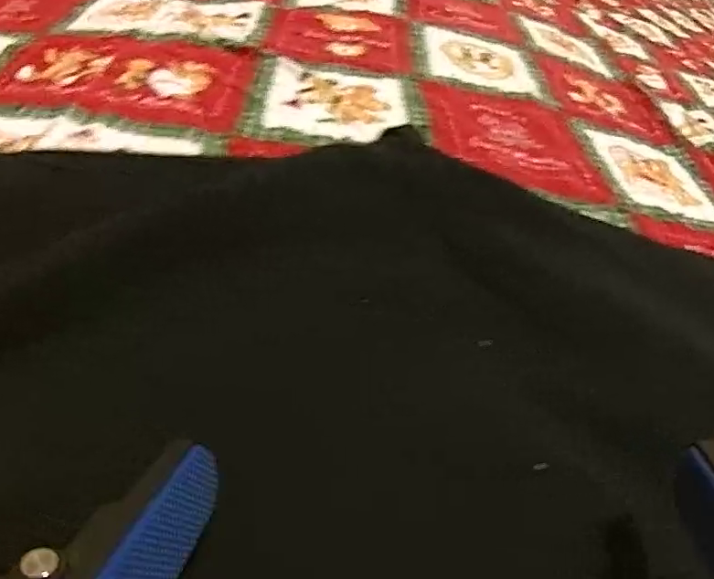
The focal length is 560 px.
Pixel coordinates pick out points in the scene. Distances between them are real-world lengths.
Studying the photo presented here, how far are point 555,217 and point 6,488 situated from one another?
0.639 ft

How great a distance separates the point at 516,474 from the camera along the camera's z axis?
0.439 ft

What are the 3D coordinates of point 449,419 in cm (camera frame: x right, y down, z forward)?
(2.4, 3.4, 14.2)

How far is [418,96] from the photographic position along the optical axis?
11.54 inches

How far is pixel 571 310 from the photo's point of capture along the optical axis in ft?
0.575

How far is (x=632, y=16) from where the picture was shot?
61.5 cm

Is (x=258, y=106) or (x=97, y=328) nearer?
(x=97, y=328)

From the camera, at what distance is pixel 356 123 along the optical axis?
0.257 meters

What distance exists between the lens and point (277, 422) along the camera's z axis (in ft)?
0.434

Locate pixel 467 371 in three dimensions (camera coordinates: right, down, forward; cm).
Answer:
(3.1, 2.3, 15.4)

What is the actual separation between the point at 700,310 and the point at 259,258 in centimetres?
16.5

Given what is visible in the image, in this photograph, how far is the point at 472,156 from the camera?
257 mm

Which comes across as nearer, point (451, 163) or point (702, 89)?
point (451, 163)

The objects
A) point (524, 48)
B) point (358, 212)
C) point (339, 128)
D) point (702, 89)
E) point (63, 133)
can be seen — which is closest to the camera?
point (358, 212)

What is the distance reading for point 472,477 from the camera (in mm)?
132

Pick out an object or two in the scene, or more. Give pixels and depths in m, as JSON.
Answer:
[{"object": "quilt", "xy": [369, 64], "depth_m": 0.313}]

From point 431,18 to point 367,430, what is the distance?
35.1 cm
